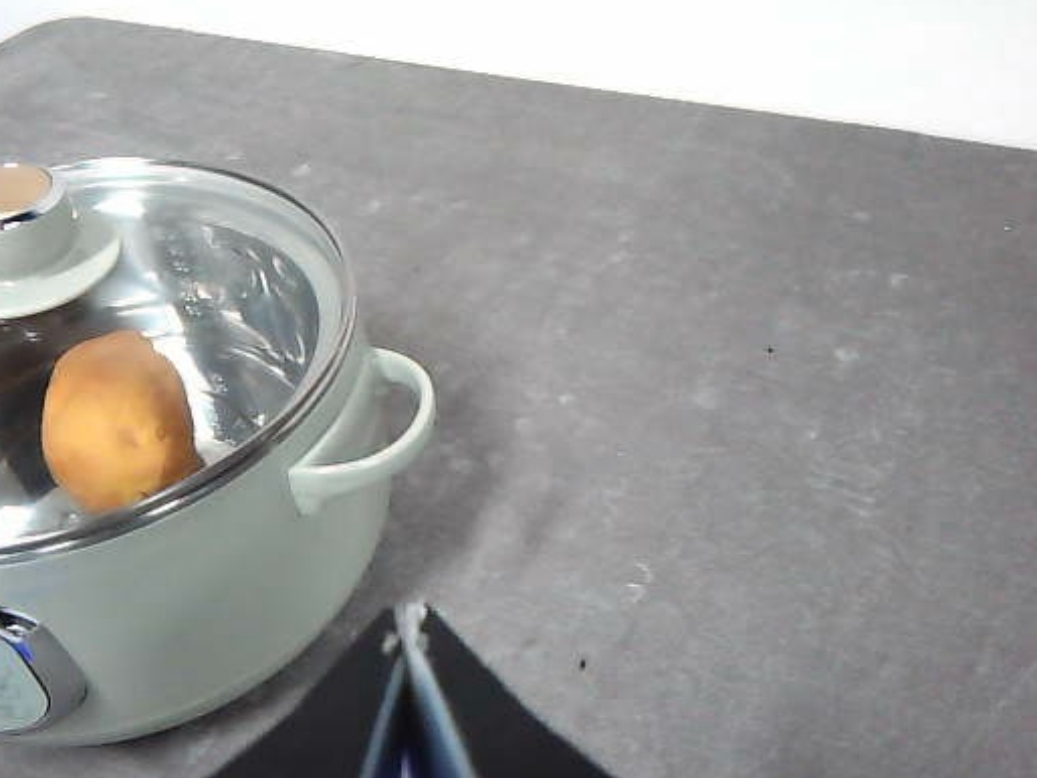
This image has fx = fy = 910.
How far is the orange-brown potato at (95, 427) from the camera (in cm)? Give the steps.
Actual size ~ 6.1 cm
Edge pixels: (42, 445), (186, 397)
Size in pixels = sqrt((186 - 42)**2 + (445 - 397)**2) = 152 px
Distance from the camera = focal length * actual size / size in pixels = 910 * 6.1 / 152 = 36.5 cm
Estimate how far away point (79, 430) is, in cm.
36.9
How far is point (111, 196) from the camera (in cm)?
42.1
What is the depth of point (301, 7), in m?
0.843
